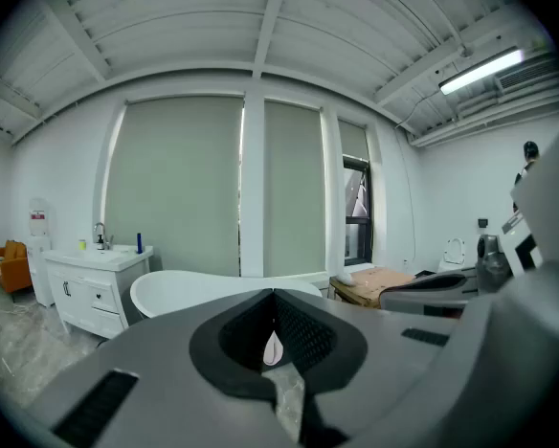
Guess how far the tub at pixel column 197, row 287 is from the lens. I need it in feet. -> 3.6 ft
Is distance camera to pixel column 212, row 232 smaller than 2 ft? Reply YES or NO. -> NO
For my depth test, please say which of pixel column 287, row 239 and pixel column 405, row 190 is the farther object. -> pixel column 405, row 190
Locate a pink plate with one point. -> The camera can't see the pink plate from here.
